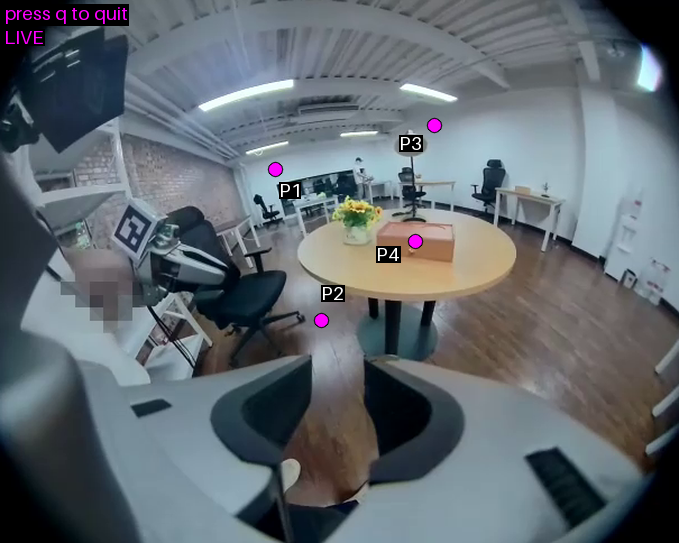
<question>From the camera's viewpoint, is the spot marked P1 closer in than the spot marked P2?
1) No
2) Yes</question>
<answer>1</answer>
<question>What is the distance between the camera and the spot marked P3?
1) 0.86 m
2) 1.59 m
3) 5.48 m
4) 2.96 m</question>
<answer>4</answer>
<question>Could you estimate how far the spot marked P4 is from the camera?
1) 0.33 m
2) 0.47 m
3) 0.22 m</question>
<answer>2</answer>
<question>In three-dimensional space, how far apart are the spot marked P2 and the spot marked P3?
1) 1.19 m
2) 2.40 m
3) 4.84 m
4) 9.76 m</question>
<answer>3</answer>
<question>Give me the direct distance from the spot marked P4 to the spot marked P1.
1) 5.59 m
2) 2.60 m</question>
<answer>1</answer>
